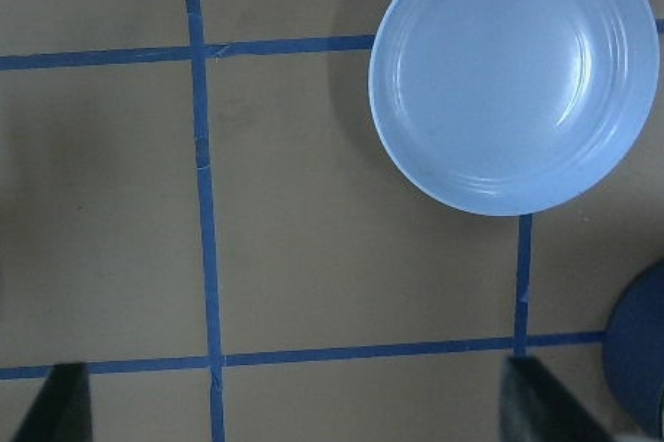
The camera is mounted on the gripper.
lateral correction for the blue plate at (x=516, y=55): right
the blue plate at (x=516, y=55) forward offset from the jaw tips along the tool axis: 32.9 cm
